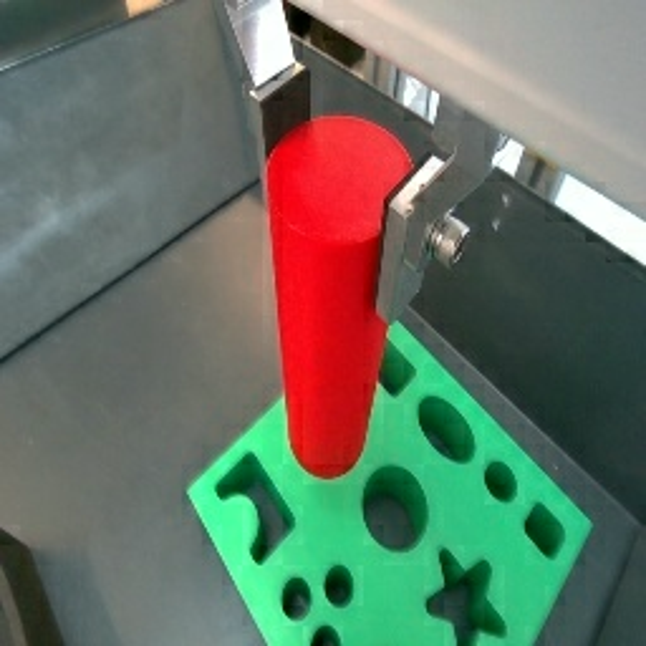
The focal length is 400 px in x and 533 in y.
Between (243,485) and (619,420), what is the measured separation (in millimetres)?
335

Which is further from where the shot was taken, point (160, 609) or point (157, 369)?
point (157, 369)

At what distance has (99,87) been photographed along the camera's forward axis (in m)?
0.468

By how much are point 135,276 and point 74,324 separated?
8.1cm

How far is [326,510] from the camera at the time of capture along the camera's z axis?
314 mm

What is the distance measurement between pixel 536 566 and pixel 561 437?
0.435 feet

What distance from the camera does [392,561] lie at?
0.297 meters

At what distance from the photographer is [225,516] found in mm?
312

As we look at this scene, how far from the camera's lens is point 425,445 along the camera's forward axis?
342 mm

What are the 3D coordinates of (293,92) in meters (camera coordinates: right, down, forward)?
(-0.008, -0.062, 0.141)

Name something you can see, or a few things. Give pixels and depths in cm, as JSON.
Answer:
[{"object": "cylinder", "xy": [329, 293], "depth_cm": 13.6}]

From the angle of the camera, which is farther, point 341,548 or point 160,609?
point 160,609

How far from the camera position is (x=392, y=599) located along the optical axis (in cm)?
28.5

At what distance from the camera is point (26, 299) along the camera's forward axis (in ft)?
1.461

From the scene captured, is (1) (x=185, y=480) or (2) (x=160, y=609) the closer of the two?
(2) (x=160, y=609)

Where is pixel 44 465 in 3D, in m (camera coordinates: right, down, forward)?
(-0.266, 0.105, 0.381)

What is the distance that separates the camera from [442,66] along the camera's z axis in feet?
0.244

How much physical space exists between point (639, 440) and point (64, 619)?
0.496m
